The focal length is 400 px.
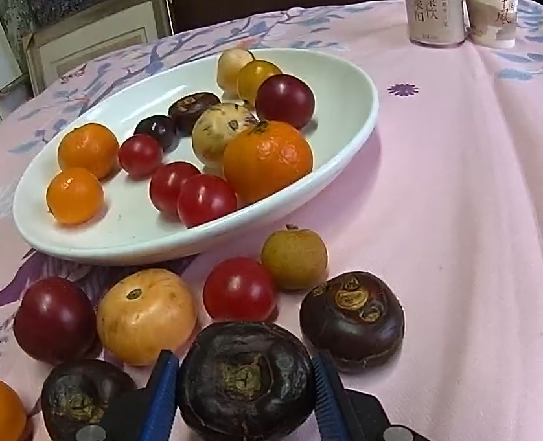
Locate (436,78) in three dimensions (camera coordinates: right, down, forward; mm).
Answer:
(147, -129, 319)

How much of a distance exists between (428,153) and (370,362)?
15.2cm

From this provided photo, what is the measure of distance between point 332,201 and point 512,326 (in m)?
0.116

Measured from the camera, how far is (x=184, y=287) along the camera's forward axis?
0.162 meters

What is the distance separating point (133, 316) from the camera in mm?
146

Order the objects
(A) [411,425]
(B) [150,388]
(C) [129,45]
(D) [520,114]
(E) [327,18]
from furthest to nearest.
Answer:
1. (C) [129,45]
2. (E) [327,18]
3. (D) [520,114]
4. (A) [411,425]
5. (B) [150,388]

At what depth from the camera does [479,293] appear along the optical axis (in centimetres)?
14.8

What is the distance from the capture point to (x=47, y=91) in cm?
59.9

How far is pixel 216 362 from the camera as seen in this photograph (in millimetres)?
110

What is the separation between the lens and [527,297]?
0.138 m

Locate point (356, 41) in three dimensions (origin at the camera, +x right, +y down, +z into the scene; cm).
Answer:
(9.8, -20.7, 42.0)

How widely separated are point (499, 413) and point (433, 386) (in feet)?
0.090

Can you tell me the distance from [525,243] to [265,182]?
128 mm

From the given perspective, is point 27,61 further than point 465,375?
Yes

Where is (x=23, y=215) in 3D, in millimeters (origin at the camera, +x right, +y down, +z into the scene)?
(-156, -6, 218)

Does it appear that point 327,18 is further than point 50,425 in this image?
Yes

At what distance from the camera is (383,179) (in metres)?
0.223

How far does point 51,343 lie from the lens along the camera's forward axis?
0.490ft

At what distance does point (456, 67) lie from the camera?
13.05 inches

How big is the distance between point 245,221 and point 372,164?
10.7cm

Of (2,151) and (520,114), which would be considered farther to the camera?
(2,151)

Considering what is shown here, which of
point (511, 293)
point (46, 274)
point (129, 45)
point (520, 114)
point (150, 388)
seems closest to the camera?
point (150, 388)

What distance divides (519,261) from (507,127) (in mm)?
129
